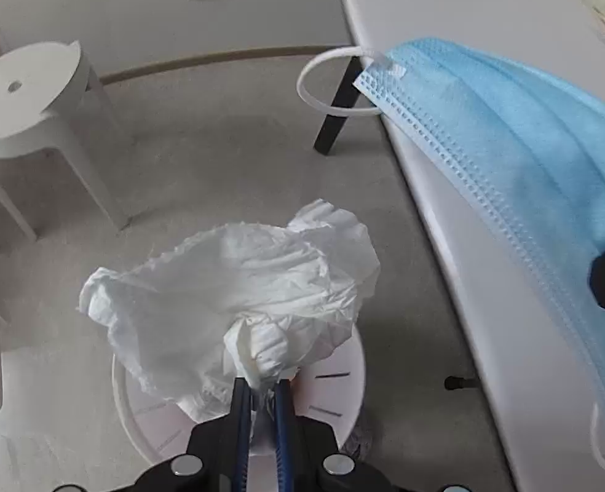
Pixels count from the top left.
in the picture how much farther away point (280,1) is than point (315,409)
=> 23 in
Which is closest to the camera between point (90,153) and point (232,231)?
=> point (232,231)
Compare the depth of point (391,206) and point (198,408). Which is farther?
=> point (391,206)
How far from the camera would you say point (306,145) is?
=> 43 in
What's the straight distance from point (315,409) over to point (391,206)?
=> 29 in
